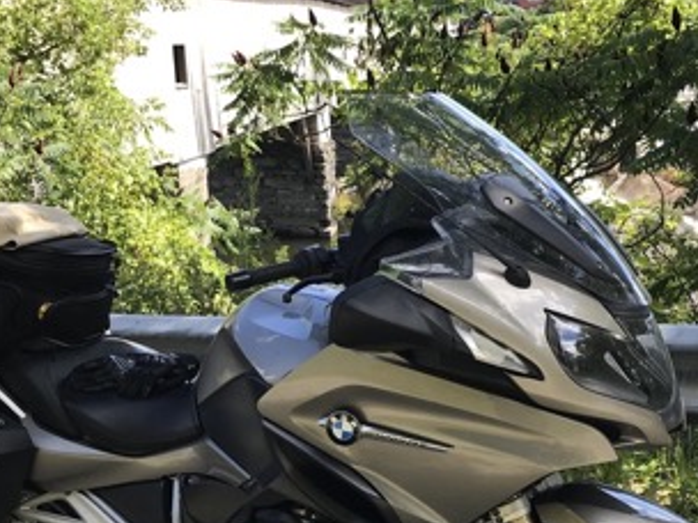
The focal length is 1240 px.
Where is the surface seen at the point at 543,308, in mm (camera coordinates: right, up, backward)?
(402, -97, -2557)

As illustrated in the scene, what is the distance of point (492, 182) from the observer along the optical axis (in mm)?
2712

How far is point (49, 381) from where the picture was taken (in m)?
3.26

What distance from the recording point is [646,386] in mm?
2611

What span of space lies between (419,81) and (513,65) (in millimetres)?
546

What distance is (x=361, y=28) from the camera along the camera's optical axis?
8230 mm

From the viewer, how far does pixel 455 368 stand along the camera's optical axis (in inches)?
103

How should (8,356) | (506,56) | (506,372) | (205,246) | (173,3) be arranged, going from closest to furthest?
(506,372) → (8,356) → (506,56) → (205,246) → (173,3)

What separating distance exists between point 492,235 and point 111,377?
3.89 feet

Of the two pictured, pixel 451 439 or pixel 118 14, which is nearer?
pixel 451 439

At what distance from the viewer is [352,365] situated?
107 inches

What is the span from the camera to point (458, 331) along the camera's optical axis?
257 cm

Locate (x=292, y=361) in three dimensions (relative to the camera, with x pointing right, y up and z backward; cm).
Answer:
(-13, -23, -285)

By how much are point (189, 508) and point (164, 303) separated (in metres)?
3.50

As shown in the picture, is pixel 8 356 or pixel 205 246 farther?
pixel 205 246

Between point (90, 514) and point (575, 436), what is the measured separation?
132 cm

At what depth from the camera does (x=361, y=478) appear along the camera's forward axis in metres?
2.74

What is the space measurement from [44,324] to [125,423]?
1.27 feet

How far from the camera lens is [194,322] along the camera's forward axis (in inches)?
194

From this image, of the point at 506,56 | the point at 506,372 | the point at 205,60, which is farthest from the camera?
the point at 205,60

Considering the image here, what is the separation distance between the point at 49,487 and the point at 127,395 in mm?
319

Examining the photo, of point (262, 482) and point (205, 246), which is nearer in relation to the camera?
point (262, 482)

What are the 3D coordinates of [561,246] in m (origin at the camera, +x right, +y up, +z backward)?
(0.45, 0.03, -2.63)
